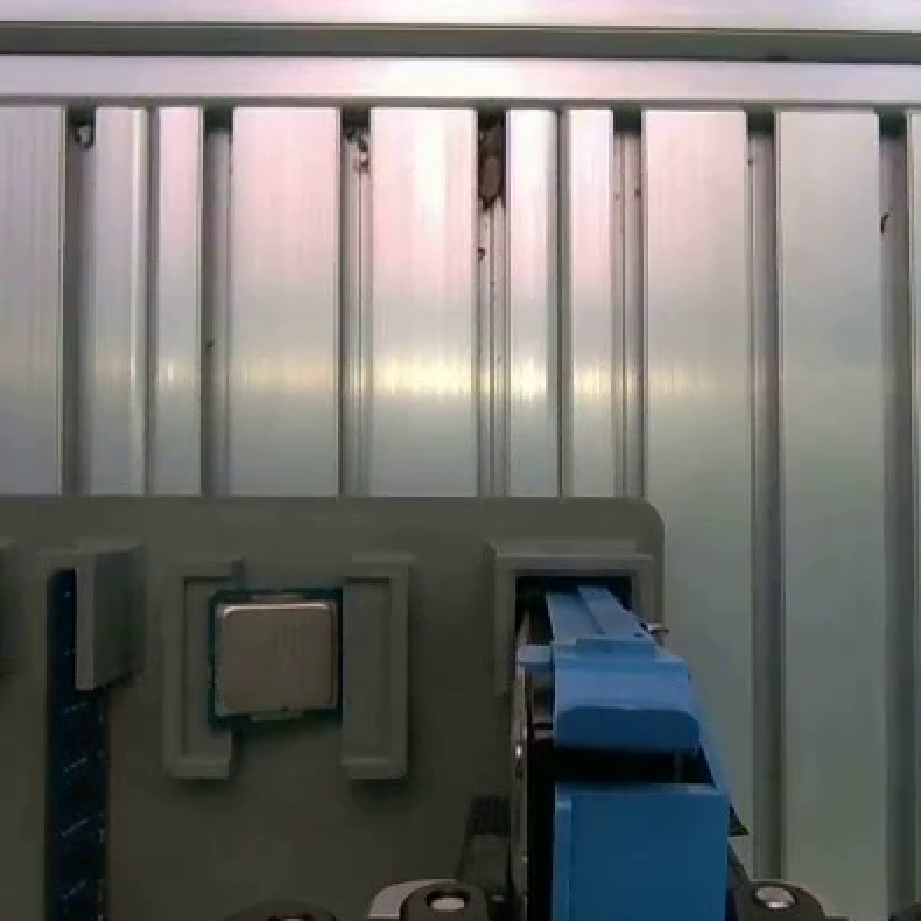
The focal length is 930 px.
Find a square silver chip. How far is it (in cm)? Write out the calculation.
Location: (276, 637)
Edge pixels: (215, 657), (336, 657)
Size in the image = 336 - 215 = 121 px
True size ~ 3.2 cm
Distance from the camera = focal length * true size / size in the image = 930 * 3.2 / 121 = 24.6 cm
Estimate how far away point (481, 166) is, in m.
0.275
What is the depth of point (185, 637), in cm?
24.7
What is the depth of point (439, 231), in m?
0.270
